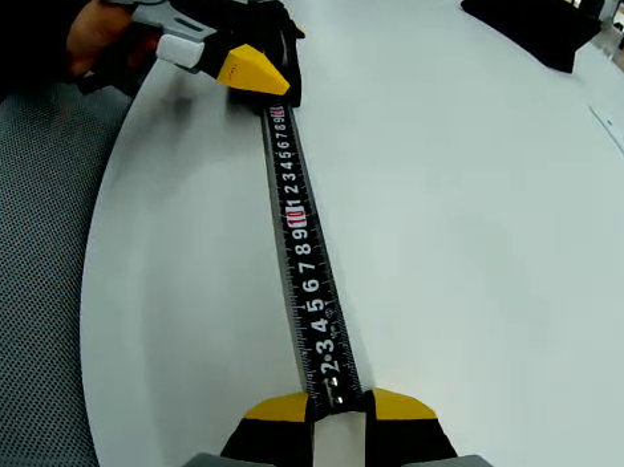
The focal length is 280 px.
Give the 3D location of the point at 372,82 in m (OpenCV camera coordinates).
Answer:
(0.046, -0.124, 0.203)

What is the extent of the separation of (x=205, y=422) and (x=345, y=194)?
0.15 meters

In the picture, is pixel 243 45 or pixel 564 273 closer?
pixel 564 273

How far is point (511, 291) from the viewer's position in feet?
0.40

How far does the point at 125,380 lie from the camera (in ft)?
0.43

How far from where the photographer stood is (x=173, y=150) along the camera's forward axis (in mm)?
200

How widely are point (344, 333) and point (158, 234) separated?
0.14m

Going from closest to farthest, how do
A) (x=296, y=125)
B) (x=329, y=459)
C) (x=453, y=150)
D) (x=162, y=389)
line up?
(x=329, y=459) → (x=162, y=389) → (x=453, y=150) → (x=296, y=125)

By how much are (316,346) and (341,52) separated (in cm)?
25.9

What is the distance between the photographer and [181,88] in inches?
10.05

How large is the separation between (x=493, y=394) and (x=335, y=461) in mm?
85

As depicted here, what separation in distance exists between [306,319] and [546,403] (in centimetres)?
14.1

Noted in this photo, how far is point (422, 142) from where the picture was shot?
0.553 feet

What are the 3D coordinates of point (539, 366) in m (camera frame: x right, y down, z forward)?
(0.120, 0.070, 0.100)

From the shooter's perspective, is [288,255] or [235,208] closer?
[288,255]

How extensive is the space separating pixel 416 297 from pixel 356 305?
0.03 metres

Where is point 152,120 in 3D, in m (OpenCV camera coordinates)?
(-0.163, -0.115, 0.235)

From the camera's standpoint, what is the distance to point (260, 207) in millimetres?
164

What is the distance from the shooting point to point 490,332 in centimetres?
11.5

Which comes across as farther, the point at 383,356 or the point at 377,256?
the point at 377,256

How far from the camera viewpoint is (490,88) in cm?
18.9

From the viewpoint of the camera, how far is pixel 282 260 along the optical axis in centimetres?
14.5

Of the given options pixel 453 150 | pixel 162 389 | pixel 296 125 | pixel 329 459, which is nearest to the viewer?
pixel 329 459
